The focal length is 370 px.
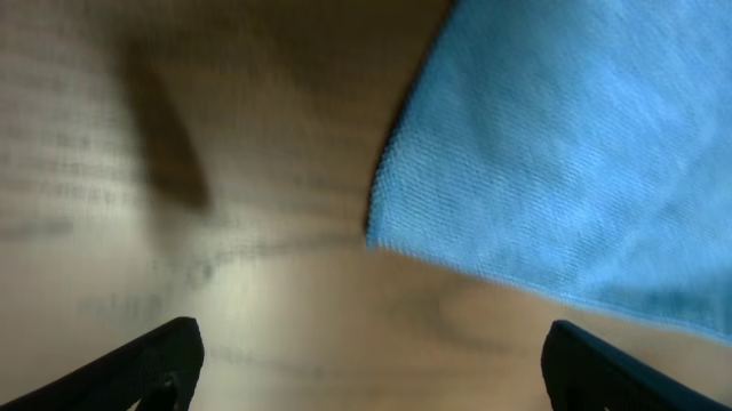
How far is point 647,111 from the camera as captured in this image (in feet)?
0.515

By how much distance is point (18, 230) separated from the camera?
10.4 centimetres

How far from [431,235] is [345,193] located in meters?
0.041

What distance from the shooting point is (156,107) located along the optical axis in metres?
0.102

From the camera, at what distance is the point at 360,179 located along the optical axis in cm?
13.1

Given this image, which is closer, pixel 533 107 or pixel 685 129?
pixel 533 107

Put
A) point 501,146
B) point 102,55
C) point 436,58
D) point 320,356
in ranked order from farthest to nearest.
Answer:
1. point 320,356
2. point 501,146
3. point 436,58
4. point 102,55

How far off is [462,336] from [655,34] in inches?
6.03

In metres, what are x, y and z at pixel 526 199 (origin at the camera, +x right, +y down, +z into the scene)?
(0.067, -0.003, 0.157)

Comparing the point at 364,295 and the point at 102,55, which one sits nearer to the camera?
the point at 102,55

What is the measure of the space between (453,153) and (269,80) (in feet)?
0.224

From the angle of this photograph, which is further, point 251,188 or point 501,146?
point 501,146

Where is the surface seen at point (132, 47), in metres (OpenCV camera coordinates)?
(-0.061, -0.041, 0.094)

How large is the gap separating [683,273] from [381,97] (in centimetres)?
22.0

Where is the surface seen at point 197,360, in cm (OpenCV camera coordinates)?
(-4.4, 4.0, 9.5)

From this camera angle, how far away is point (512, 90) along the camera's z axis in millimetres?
131

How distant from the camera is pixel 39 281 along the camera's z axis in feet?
0.368

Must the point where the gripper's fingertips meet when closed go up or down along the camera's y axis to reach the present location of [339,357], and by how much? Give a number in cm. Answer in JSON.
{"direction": "down", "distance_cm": 3.4}

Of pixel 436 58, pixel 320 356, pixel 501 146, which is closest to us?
pixel 436 58

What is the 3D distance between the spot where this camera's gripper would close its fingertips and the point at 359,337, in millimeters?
74

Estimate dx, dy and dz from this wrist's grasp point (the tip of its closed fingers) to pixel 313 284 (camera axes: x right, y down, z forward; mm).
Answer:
(-20, -3, 49)

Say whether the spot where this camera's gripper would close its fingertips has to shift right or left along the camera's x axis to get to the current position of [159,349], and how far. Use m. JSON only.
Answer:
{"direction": "left", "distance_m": 0.043}

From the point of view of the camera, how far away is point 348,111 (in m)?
0.119

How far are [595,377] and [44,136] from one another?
143 millimetres

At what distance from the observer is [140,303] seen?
12.5 centimetres

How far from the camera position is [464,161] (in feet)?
0.455

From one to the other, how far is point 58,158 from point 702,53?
9.26 inches
